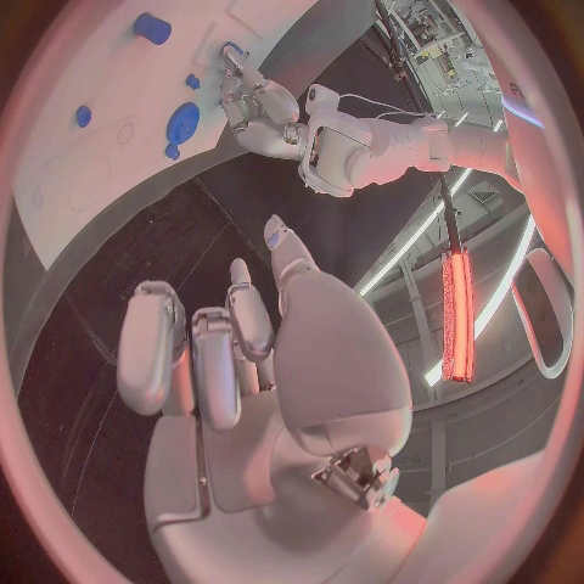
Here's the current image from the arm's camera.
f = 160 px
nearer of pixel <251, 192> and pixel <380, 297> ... pixel <251, 192>
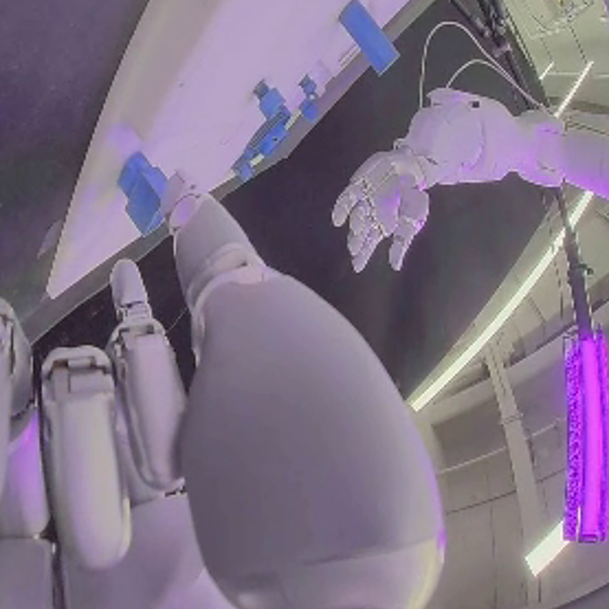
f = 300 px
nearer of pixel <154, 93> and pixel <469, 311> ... pixel <154, 93>
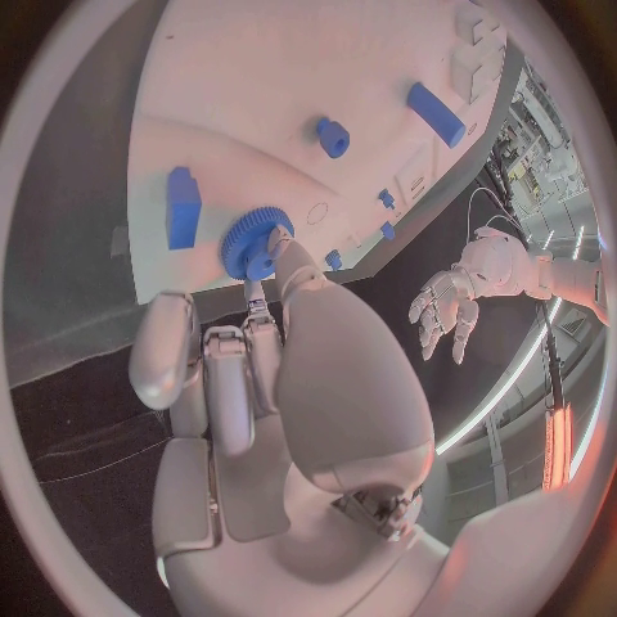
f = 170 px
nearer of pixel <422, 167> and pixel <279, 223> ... pixel <279, 223>
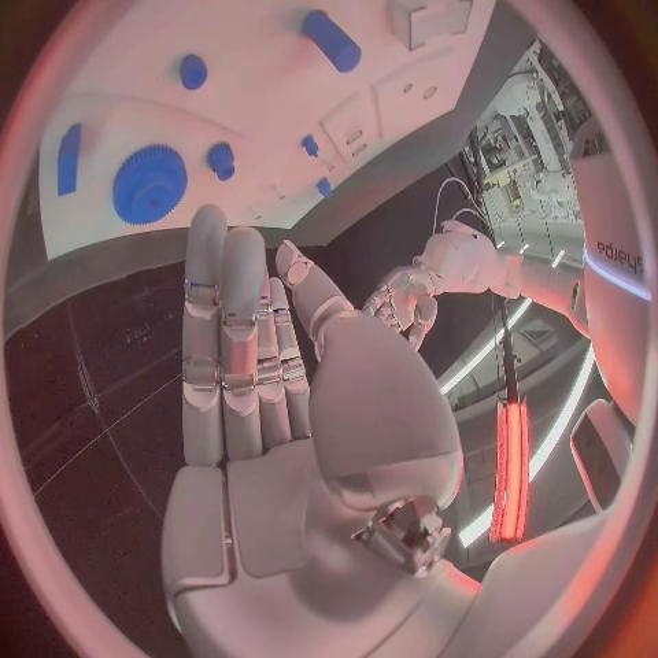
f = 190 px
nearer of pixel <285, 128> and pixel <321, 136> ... pixel <285, 128>
